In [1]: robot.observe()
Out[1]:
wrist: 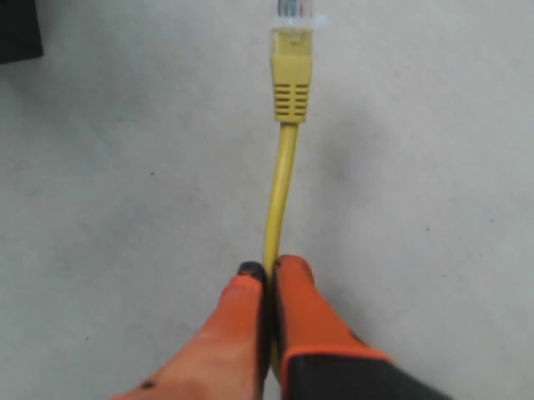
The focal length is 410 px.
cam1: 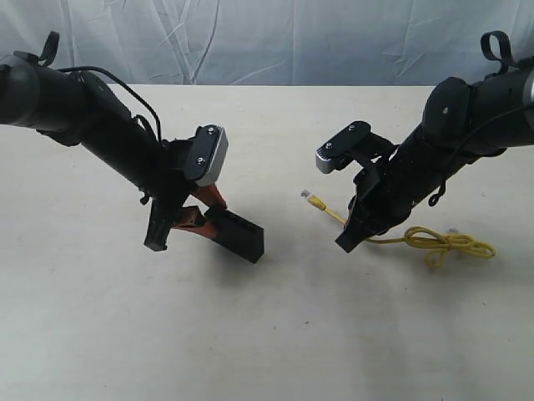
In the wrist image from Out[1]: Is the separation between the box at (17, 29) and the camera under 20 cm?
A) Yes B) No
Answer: A
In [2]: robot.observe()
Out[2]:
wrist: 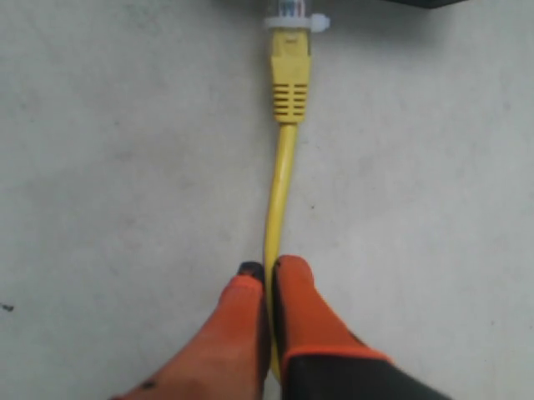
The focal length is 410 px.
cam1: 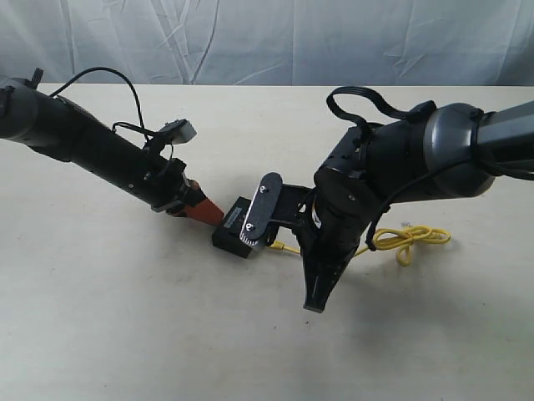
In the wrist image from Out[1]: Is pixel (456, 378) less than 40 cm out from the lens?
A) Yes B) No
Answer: A
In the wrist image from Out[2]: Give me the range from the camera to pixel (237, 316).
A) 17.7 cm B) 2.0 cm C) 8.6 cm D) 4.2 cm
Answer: C
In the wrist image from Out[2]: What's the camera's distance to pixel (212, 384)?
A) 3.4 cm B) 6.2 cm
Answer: B
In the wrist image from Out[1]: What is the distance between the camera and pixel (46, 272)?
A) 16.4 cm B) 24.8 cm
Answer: A
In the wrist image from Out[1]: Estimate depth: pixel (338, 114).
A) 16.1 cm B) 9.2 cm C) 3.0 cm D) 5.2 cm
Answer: A
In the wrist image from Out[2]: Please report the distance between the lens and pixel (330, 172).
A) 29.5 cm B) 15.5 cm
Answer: B
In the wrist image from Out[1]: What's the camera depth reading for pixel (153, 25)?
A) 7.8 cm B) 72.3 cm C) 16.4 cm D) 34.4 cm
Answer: C
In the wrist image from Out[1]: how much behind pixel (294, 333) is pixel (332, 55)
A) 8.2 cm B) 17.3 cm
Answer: A
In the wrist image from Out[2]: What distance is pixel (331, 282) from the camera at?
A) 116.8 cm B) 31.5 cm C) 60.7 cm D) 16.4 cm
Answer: D
